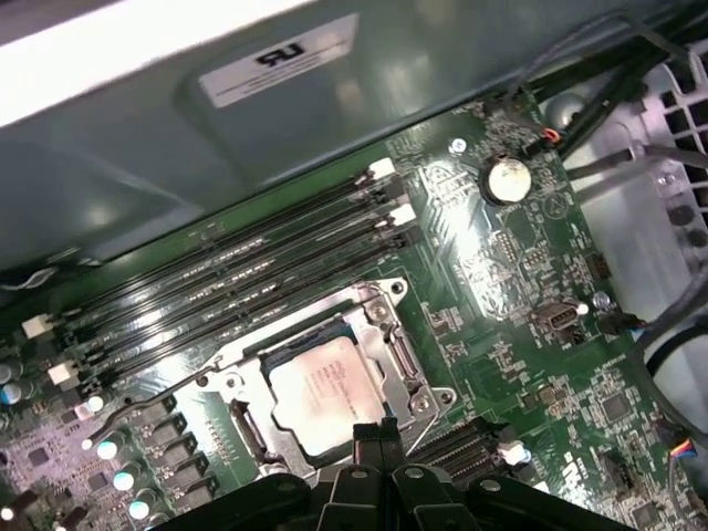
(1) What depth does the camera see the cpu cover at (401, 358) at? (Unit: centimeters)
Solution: Roughly 19.3 centimeters from the viewpoint.
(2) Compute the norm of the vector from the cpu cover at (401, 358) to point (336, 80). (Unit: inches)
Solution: That's roughly 4.9 inches.
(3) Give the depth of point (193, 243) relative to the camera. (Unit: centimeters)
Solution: I'd say 18.6 centimeters.
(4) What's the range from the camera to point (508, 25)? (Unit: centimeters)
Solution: I'd say 12.2 centimeters.
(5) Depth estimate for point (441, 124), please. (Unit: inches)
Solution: Estimated at 7.8 inches.
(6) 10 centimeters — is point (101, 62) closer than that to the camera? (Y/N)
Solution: Y
